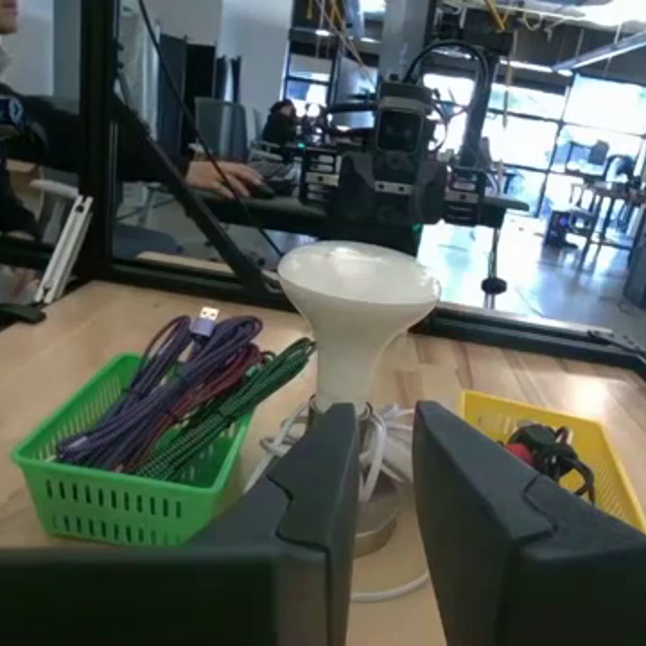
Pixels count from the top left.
Question: How far to go forward till I'm level with the green basket at (97,505) in cm?
Answer: 15.1 cm.

Question: How much lateral travel brings the tool tip in line with the yellow basket at (492,413) in cm?
Answer: Right by 11.3 cm.

Question: For the fingers to point straight at the green basket at (97,505), how much horizontal and vertical travel is needed in cm?
Answer: Left by 13.2 cm / down by 13.5 cm.

Question: How far apart are the fingertips and the white lamp at (361,288) in cm?
Answer: 18.5 cm.

Question: What is the projected distance from the fingertips to the yellow basket at (492,413) along the approach direction in cm?
Answer: 30.7 cm.

